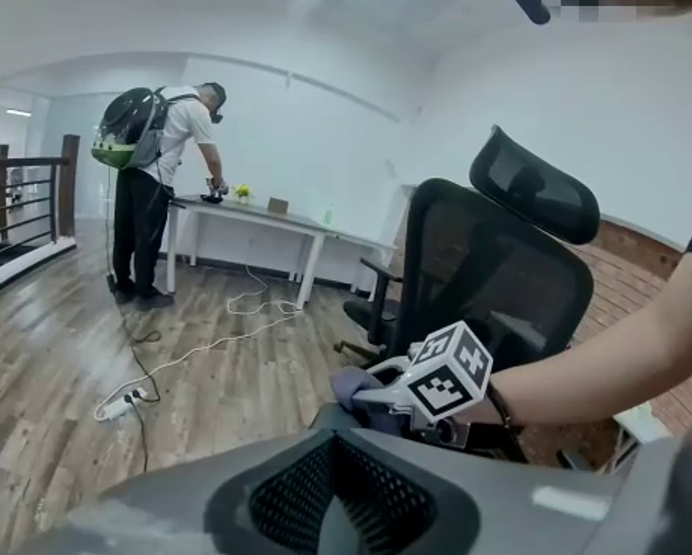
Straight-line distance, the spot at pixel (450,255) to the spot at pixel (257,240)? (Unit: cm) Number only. 225
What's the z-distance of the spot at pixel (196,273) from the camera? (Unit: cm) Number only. 200
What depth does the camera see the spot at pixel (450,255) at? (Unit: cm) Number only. 42
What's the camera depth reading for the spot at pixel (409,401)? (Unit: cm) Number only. 22
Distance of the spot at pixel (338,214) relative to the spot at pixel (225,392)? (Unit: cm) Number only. 202
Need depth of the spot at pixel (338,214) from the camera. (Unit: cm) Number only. 244
